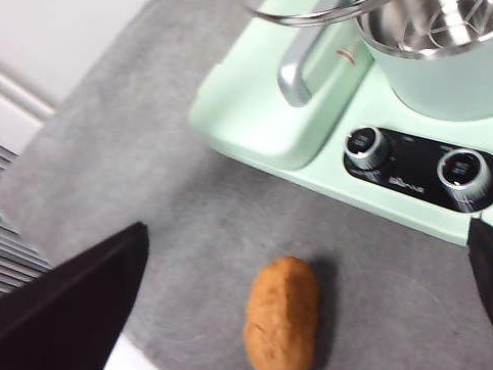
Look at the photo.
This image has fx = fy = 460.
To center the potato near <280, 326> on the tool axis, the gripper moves 2 centimeters left and 20 centimeters down.
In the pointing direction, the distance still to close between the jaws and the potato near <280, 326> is 17 centimeters.
